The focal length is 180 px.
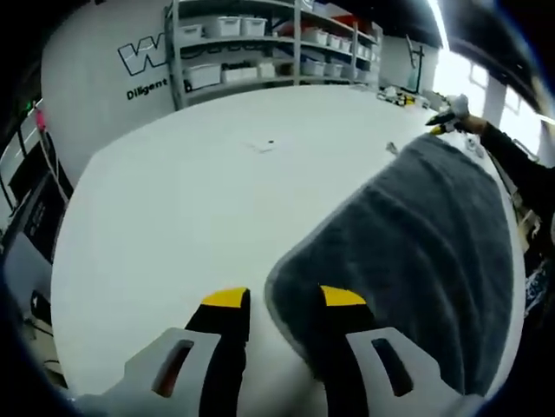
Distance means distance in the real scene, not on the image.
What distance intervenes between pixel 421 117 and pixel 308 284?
1.030 metres

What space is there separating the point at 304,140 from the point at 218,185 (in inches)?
7.31

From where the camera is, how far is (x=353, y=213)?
0.185 metres

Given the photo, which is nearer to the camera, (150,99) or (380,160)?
(380,160)

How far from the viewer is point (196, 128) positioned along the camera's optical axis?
0.412 metres

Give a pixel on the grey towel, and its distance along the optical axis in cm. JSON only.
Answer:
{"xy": [416, 234], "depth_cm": 15.6}

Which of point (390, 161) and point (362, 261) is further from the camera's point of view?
point (390, 161)

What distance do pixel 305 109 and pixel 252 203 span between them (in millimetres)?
422

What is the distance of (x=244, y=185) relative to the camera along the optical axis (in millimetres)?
231

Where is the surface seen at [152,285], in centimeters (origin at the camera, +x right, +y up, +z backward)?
(-12.0, -7.3, -13.0)

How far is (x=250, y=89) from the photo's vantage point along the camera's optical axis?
7.412 feet

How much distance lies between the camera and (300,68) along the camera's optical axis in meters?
2.420

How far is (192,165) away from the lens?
10.70 inches

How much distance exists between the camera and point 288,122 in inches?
16.03

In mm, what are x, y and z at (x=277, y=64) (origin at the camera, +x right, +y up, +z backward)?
(-62, 2259, -2291)

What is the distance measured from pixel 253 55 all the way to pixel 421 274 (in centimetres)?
300.3

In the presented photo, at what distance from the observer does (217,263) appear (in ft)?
0.500

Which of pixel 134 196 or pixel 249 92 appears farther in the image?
pixel 249 92
